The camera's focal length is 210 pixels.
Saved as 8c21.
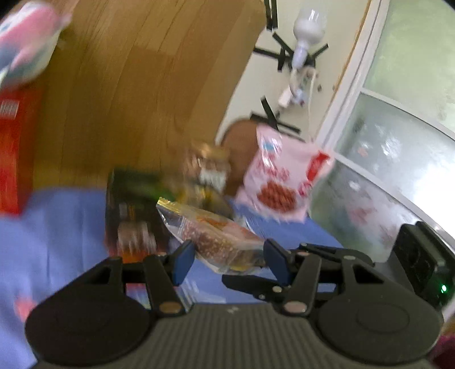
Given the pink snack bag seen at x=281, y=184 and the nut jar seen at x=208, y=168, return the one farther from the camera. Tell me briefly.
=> Looks like the pink snack bag.
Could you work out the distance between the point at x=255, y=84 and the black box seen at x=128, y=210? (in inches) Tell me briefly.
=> Straight line: 16.8 inches.
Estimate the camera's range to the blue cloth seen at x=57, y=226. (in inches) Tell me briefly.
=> The depth is 9.5 inches.
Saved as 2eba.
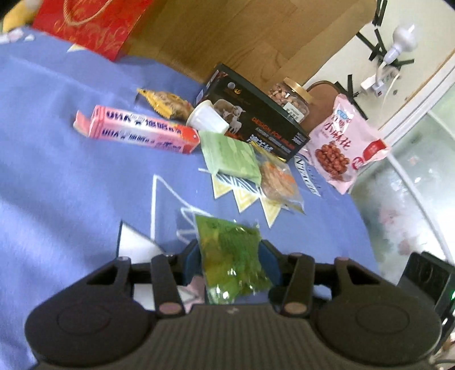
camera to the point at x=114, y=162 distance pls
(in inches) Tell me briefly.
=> The point at x=114, y=162 sits about 6.0 inches away.
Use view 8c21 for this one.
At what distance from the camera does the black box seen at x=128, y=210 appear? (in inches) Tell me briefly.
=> I'd say 10.2 inches.
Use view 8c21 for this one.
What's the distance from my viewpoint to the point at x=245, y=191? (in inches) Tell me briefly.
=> I'd estimate 23.8 inches.
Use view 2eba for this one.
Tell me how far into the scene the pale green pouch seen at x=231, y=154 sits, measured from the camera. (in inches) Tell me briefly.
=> Around 9.8 inches.
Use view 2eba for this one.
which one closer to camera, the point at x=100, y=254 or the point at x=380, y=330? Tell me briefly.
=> That would be the point at x=380, y=330.
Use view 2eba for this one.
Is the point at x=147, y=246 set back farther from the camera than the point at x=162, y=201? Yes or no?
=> No
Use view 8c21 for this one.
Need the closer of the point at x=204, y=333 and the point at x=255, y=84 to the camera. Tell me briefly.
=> The point at x=204, y=333 is closer.
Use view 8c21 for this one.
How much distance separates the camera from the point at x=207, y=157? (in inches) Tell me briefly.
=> Close to 17.0 inches.
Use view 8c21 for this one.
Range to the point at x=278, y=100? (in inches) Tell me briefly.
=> Roughly 21.3 inches.
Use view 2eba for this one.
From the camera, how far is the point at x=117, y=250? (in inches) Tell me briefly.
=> Around 4.5 inches.
